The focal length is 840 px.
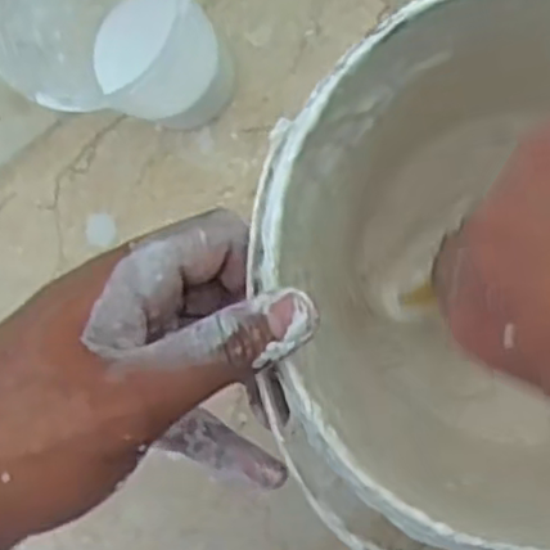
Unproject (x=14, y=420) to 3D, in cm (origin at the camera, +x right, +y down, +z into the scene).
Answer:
(-7.0, 3.9, 23.2)

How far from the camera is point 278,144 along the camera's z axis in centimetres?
27.4

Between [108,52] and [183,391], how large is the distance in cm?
24.2

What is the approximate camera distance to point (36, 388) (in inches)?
9.30

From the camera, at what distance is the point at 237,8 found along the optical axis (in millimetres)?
460

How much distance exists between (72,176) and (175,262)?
23.3 cm

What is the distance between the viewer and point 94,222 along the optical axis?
1.570 ft

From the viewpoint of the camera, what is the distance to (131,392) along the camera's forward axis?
23.5cm

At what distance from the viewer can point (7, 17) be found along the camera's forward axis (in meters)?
0.367

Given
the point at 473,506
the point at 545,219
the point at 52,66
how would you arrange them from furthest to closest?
1. the point at 52,66
2. the point at 473,506
3. the point at 545,219

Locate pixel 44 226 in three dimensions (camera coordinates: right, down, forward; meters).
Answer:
(-0.127, -0.026, 0.484)

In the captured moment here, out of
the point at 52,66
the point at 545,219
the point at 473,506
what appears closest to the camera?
the point at 545,219

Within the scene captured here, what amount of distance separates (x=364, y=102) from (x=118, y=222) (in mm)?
214

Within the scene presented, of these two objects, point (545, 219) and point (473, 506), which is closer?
point (545, 219)

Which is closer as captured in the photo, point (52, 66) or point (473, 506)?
point (473, 506)

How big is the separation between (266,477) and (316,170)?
0.109 meters

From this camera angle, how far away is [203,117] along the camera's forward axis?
46.3 centimetres

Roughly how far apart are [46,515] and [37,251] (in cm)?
26.7

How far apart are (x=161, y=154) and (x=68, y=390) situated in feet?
0.827

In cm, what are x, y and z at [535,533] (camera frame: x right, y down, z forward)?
(8.4, 8.4, 26.3)

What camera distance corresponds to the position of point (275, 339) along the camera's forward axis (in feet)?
0.824

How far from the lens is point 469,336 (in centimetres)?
22.2
